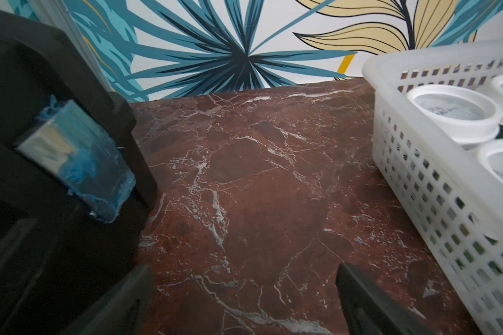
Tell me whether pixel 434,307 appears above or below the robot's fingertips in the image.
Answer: In the image, pixel 434,307 is below the robot's fingertips.
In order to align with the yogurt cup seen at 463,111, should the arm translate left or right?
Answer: Hmm, right.
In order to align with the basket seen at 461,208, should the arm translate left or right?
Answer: Hmm, right.
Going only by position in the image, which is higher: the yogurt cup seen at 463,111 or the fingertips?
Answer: The yogurt cup seen at 463,111 is higher in the image.
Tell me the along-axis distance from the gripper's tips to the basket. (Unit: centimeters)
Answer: Roughly 3.3 cm ahead of the tips.
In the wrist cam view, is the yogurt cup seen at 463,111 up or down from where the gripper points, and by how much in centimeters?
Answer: It's 4.9 cm up.
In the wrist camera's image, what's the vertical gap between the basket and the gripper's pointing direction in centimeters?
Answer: The basket is 0.9 cm up.
